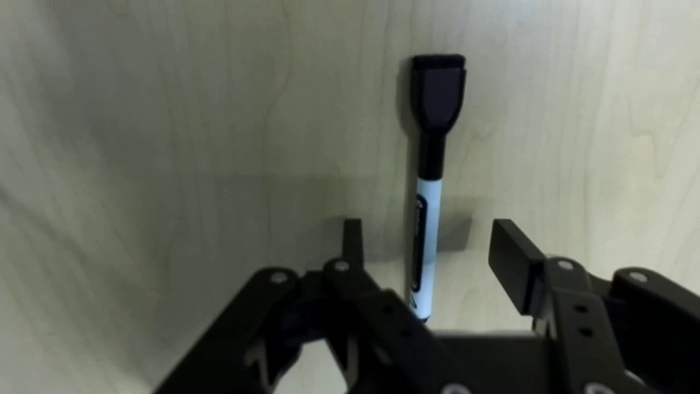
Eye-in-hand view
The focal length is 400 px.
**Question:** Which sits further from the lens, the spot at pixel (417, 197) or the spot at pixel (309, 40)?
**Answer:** the spot at pixel (417, 197)

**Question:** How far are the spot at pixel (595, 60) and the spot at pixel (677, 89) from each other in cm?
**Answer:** 4.2 centimeters

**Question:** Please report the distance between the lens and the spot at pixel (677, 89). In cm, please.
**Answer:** 16.7 centimeters

